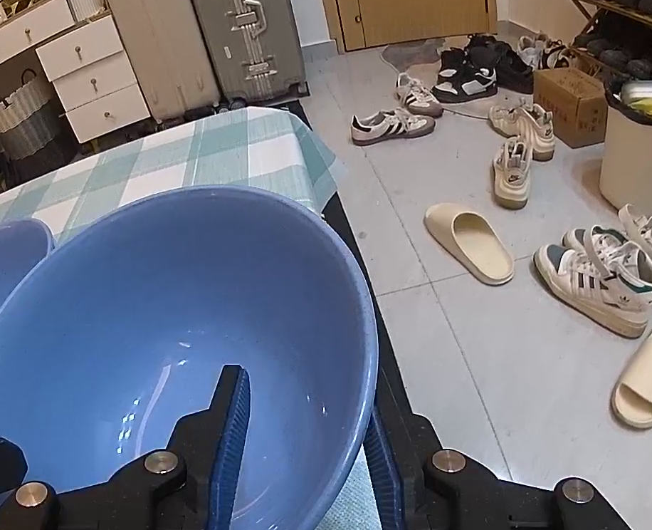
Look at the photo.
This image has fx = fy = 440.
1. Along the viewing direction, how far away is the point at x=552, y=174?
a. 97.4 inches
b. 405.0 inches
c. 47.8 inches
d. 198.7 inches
c.
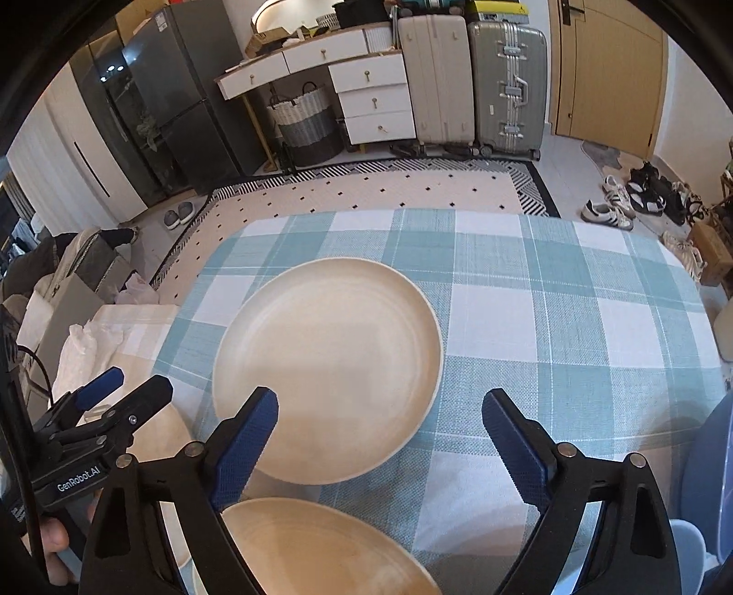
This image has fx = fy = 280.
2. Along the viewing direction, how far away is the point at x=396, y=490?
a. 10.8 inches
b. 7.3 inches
b.
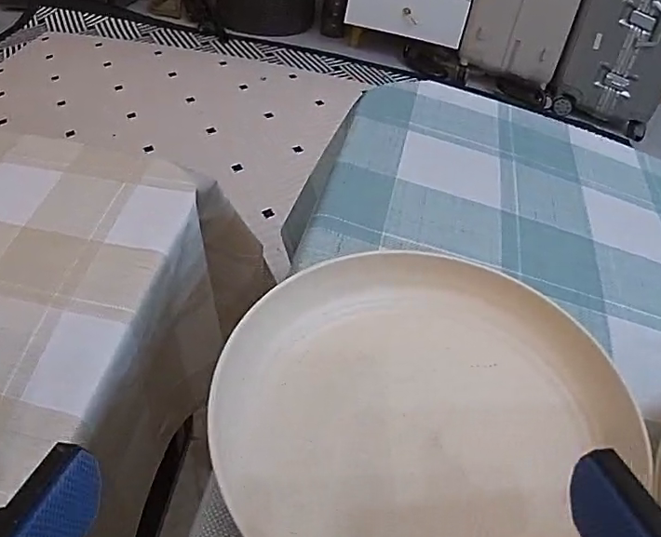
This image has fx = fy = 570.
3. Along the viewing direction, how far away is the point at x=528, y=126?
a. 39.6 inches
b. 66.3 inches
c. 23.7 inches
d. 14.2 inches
c.
